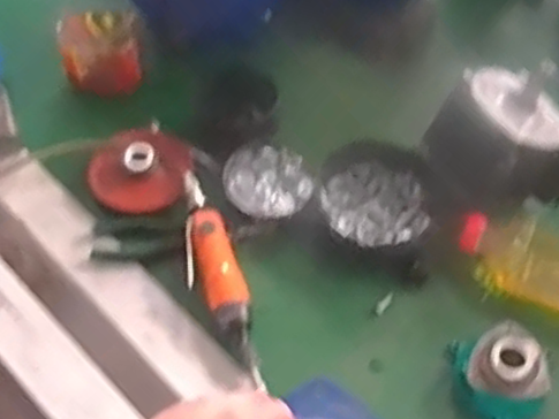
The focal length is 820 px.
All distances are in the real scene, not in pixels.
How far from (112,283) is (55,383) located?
0.118 meters

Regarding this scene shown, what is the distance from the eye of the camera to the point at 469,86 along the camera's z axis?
34.32 inches

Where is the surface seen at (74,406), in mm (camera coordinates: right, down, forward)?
(-204, 199, 837)

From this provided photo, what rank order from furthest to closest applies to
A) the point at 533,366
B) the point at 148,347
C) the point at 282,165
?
the point at 282,165, the point at 148,347, the point at 533,366

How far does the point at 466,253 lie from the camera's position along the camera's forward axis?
2.843 ft

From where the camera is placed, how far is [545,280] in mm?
863

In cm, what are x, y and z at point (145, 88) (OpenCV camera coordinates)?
(-16.6, -15.2, 105.5)

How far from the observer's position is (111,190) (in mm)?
936

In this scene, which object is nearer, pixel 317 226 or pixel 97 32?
pixel 317 226

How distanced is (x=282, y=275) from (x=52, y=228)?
263 mm

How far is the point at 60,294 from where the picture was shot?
1.704 metres

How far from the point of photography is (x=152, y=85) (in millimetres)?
1055

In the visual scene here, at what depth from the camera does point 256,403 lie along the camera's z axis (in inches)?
22.24

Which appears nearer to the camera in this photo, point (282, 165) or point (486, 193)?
point (486, 193)

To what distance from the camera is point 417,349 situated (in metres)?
0.846

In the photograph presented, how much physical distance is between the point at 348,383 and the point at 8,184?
0.439 metres

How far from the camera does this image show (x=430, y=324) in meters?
0.854

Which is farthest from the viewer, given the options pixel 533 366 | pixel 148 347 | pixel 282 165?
pixel 282 165

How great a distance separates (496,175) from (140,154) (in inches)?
15.55

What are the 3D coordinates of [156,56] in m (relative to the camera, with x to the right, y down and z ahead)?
(-0.154, -0.192, 1.061)

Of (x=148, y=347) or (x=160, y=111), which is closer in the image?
(x=148, y=347)

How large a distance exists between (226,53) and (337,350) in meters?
0.412

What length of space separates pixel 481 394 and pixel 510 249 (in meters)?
0.167
